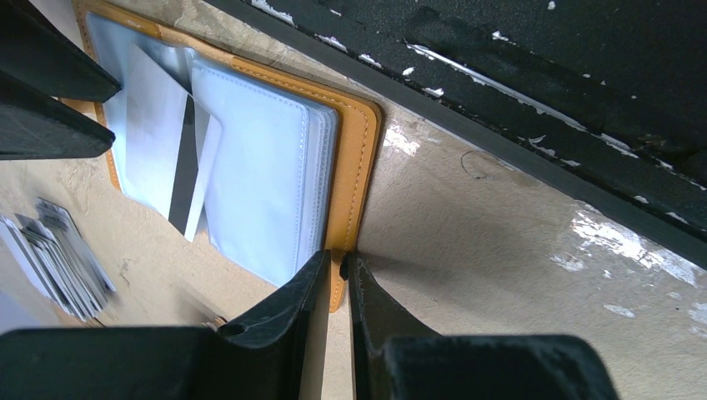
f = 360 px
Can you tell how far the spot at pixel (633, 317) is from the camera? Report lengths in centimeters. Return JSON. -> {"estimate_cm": 10.4}
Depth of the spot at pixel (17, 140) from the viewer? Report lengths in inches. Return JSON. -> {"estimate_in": 5.1}
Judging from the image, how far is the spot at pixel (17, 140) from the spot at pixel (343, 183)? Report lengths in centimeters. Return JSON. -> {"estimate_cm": 11.9}
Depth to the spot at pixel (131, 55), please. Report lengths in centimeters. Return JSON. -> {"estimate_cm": 15.1}
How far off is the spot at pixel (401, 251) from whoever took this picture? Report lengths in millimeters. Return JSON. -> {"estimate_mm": 136}
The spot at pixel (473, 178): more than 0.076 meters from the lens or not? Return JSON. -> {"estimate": true}
